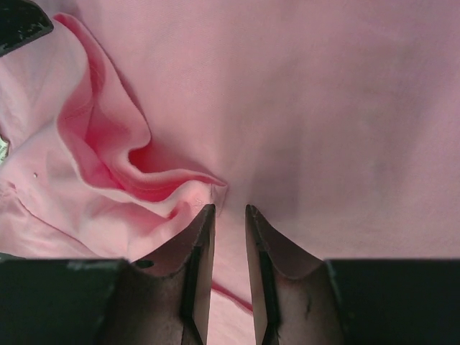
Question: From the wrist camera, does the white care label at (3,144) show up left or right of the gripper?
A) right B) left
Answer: B)

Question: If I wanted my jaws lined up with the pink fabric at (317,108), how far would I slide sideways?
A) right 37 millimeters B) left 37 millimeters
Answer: A)

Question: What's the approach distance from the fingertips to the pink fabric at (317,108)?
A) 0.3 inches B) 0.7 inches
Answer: B)

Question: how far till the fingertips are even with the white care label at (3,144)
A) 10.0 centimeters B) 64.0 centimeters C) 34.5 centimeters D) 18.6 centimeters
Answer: A)

